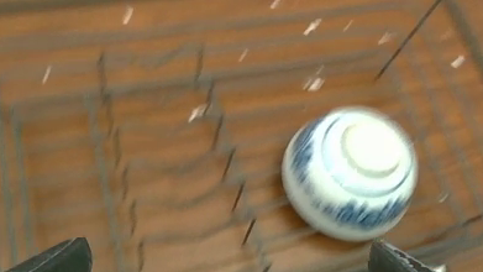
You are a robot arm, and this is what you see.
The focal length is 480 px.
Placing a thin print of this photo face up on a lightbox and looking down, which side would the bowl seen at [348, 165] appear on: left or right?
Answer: right
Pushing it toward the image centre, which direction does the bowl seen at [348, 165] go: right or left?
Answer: left
